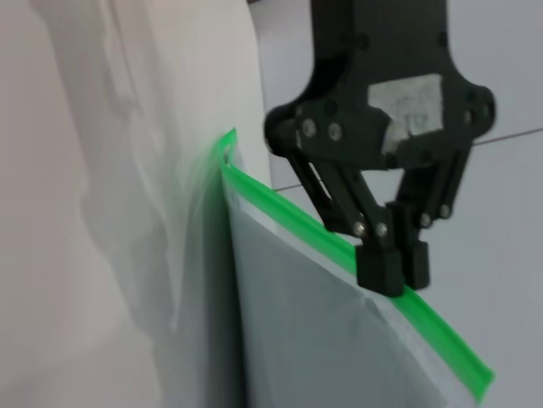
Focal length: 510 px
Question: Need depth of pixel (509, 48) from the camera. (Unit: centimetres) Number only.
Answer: 54.7

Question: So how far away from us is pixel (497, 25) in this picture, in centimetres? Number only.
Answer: 55.6

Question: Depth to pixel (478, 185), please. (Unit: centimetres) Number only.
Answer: 51.0

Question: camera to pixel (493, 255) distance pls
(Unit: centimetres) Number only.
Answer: 49.0

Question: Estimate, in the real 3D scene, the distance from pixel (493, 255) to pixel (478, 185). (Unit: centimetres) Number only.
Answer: 7.0

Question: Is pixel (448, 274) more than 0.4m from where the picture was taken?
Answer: yes

